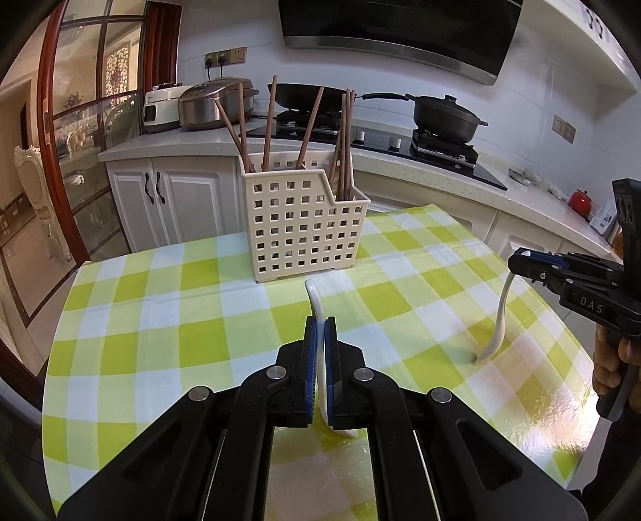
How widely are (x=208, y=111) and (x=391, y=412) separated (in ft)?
3.32

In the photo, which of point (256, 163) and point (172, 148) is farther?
point (172, 148)

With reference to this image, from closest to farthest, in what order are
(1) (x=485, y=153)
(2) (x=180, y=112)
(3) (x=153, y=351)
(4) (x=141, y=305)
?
1. (3) (x=153, y=351)
2. (4) (x=141, y=305)
3. (2) (x=180, y=112)
4. (1) (x=485, y=153)

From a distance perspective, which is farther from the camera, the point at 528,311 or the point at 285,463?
the point at 528,311

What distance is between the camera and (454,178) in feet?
1.62

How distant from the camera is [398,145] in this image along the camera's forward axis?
58.1 centimetres

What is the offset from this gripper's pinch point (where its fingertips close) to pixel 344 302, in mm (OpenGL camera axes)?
(27, -11, -168)

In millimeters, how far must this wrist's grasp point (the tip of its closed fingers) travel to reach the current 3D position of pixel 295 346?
35

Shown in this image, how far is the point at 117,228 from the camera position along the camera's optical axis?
1.10 metres

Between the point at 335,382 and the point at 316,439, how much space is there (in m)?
0.14

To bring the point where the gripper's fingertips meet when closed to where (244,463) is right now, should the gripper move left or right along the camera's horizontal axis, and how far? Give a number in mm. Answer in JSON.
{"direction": "left", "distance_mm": 18}

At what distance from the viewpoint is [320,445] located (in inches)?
6.56

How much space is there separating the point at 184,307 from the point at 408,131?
3.520 feet

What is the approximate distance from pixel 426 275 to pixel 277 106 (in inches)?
42.32

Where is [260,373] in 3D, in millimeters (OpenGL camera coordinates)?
(-22, -38, -78)

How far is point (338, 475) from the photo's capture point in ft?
0.48

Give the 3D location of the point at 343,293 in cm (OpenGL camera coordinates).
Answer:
(2.6, -3.6, -31.0)

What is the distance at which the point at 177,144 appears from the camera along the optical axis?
0.60m

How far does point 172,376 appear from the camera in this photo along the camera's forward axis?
0.641 ft

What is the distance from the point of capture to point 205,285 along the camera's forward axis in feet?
0.97

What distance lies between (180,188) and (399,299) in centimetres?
78.0

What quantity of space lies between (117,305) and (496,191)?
800 mm

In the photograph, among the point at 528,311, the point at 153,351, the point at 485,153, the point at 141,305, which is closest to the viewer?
the point at 153,351

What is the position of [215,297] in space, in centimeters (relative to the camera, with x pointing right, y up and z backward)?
(-13.2, -4.0, -28.3)

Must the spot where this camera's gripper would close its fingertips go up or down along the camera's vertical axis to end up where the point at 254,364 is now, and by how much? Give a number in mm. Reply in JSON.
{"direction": "down", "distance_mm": 63}

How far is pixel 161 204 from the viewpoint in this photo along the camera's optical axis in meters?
0.78
